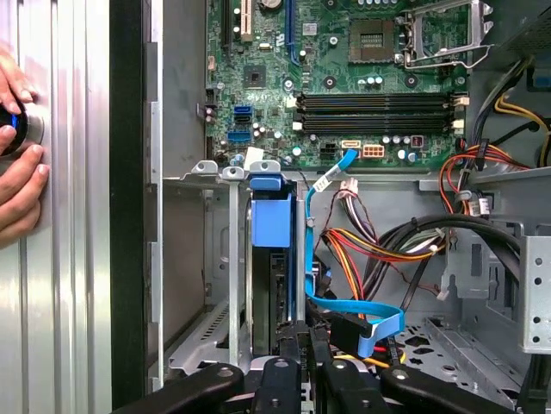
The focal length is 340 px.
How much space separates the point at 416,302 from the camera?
0.33 m

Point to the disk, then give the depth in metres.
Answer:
[271,221], 0.191 metres

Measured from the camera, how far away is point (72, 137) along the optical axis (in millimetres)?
369

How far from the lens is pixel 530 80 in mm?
313

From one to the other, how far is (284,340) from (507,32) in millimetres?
288

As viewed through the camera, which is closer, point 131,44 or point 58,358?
point 131,44

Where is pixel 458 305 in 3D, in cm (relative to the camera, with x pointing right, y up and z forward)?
(17.8, -9.2, 32.8)

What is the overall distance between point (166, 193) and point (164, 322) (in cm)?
8.9

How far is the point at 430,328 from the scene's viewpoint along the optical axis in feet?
1.01

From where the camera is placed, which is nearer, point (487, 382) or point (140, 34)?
point (140, 34)

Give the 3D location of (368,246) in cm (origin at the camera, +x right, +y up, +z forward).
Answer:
(7.6, -2.9, 27.8)

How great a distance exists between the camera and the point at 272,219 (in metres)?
0.19

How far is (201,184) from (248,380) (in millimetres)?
163

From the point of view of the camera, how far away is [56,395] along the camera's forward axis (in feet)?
1.24

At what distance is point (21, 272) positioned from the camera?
37.9 centimetres

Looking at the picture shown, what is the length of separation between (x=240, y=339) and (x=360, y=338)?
0.08 meters

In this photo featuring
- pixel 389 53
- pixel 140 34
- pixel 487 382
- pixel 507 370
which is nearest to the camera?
pixel 140 34

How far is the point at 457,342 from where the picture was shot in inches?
11.43
